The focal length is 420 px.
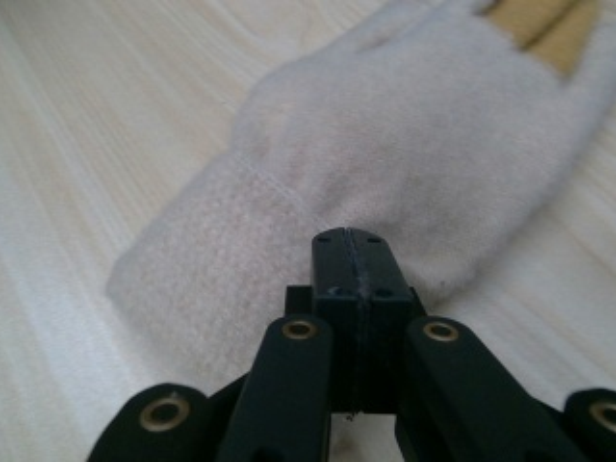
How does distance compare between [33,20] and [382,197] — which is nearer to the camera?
[382,197]

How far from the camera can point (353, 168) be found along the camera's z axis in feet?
0.378

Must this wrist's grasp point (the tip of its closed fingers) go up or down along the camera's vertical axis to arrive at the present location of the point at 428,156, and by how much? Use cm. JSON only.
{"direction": "up", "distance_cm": 2.7}

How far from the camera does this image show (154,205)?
0.461ft

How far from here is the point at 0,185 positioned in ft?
0.488

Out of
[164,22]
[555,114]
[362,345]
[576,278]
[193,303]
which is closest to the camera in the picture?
[362,345]

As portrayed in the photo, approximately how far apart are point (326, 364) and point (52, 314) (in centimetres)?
10.4

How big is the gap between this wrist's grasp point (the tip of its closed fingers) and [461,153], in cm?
4.7

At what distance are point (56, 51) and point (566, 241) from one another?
209mm

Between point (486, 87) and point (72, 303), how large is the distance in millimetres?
153

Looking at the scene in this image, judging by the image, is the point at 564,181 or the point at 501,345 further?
the point at 564,181

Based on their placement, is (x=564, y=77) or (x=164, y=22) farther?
(x=164, y=22)

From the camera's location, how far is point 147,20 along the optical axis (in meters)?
0.181

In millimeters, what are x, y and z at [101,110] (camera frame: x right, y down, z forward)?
(-80, -47, 161)

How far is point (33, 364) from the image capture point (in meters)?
0.120

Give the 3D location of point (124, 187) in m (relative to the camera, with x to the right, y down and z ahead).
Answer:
(-0.064, -0.015, 0.145)

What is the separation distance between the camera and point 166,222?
4.79 inches

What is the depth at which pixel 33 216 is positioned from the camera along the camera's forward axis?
14.2cm

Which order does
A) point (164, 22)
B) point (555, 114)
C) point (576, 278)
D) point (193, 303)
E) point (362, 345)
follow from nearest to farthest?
point (362, 345), point (193, 303), point (576, 278), point (555, 114), point (164, 22)

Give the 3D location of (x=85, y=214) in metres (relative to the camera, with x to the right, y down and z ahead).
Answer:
(-0.075, -0.006, 0.141)

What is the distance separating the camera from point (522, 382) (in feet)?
0.362

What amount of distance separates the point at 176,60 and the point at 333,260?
5.03 inches

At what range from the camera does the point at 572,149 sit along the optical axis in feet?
0.453

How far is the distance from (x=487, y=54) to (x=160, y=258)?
0.132 metres

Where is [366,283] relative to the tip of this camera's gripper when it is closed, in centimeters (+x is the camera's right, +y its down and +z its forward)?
(0.3, 0.3, -3.6)

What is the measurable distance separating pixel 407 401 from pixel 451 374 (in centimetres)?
1.3

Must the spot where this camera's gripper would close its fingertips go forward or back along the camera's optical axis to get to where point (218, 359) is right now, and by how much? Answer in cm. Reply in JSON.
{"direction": "back", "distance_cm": 1.8}
